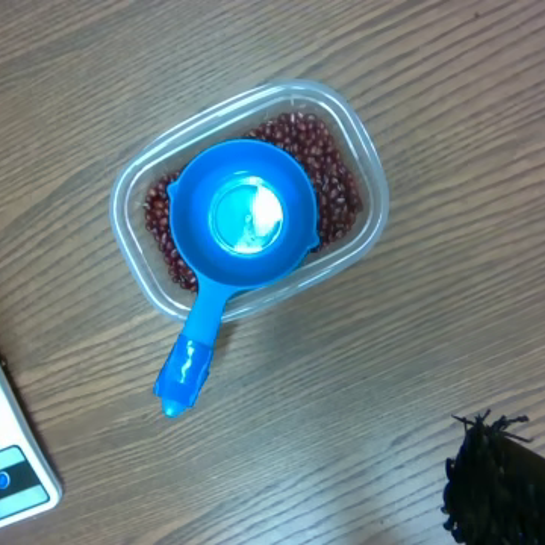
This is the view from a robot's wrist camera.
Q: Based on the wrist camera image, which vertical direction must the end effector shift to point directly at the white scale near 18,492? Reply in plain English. Needs to go down.
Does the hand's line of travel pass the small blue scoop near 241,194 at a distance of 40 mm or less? Yes.
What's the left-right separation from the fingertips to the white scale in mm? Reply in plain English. 162 mm to the left, approximately.
